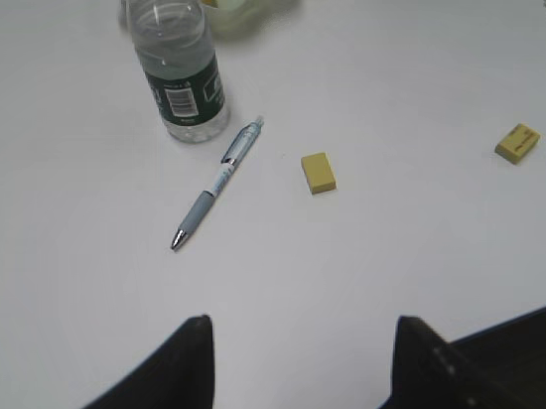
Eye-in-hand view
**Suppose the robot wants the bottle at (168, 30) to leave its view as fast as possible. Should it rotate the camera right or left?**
Right.

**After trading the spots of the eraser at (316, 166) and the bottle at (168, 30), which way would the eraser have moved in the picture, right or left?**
Left.

